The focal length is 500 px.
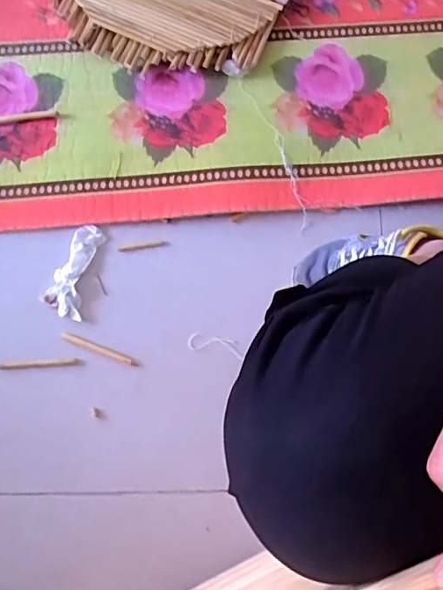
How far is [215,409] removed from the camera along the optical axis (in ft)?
2.10

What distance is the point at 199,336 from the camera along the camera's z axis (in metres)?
0.65

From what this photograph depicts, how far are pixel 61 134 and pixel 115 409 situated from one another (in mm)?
371

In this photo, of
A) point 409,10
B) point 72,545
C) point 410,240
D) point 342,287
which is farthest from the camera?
point 409,10

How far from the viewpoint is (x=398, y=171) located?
658 millimetres

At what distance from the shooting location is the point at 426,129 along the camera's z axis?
2.164 feet

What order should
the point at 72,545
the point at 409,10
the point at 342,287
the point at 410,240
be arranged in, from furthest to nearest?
1. the point at 409,10
2. the point at 72,545
3. the point at 410,240
4. the point at 342,287

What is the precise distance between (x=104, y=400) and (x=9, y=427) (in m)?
0.11

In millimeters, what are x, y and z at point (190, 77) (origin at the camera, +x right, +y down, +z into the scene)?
(-44, -304, 682)

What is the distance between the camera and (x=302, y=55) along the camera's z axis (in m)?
0.69

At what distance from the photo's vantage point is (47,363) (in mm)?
644

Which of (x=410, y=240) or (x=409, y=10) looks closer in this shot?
(x=410, y=240)

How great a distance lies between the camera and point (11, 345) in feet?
2.14

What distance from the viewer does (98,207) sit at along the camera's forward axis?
0.66 metres

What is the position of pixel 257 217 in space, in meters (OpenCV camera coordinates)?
(0.048, -0.103, 0.658)

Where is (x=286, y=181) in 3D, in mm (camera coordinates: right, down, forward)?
(87, -152, 657)

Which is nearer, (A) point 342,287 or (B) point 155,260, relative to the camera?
(A) point 342,287

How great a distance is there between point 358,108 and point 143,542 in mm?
616

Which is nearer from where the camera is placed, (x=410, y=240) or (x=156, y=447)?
(x=410, y=240)

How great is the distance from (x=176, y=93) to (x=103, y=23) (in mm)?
138

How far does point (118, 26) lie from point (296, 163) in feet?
1.02

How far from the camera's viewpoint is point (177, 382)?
0.65 m

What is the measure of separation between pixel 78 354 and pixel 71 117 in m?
0.32
